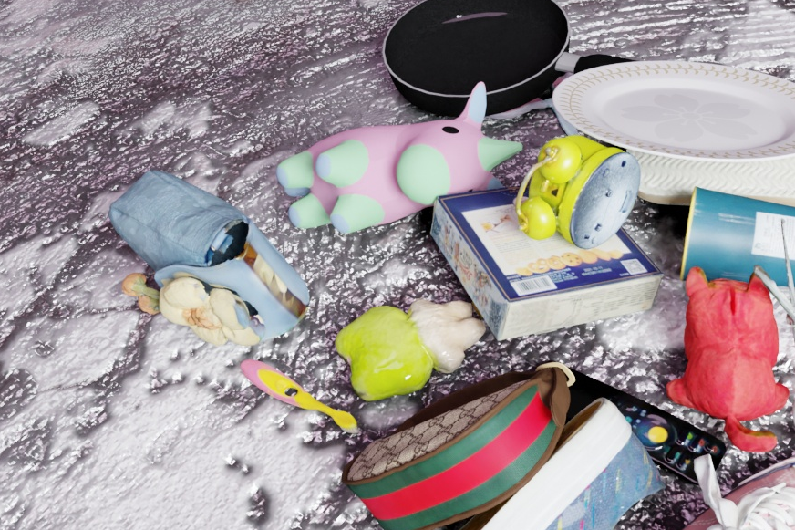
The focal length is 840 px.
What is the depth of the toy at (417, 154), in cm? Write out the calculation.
Endpoints: (293, 225), (522, 144)
Real size ≈ 22.7 cm
Apparent size = √((522 - 293)² + (225 - 144)²) = 243 px
Depth = focal length · real size / apparent size = 840 · 22.7 / 243 = 78.5 cm
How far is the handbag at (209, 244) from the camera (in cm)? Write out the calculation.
Endpoints: (111, 205), (308, 303)
Real size ≈ 19.3 cm
Apparent size = √((308 - 111)² + (303 - 205)²) = 220 px
Depth = focal length · real size / apparent size = 840 · 19.3 / 220 = 73.7 cm
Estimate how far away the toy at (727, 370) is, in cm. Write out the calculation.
Endpoints: (754, 275), (754, 452)
Real size ≈ 12.5 cm
Apparent size = 452 - 275 = 177 px
Depth = focal length · real size / apparent size = 840 · 12.5 / 177 = 59.3 cm
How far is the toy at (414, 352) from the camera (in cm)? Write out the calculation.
Endpoints: (350, 381), (483, 322)
Real size ≈ 11.9 cm
Apparent size = √((483 - 350)² + (381 - 322)²) = 145 px
Depth = focal length · real size / apparent size = 840 · 11.9 / 145 = 68.9 cm
